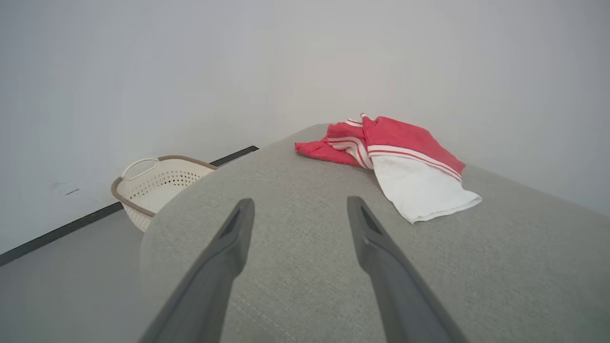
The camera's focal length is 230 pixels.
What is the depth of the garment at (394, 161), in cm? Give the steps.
Actual size ≈ 23.8 cm
Opposite edges: (335, 124), (468, 208)
Apparent size = √((468 − 335)² + (208 − 124)²) = 157 px
Depth = focal length × actual size ÷ apparent size = 230 × 23.8 ÷ 157 = 34.9 cm
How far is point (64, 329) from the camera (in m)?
0.433
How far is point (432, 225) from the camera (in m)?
0.296
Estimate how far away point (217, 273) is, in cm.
6.9
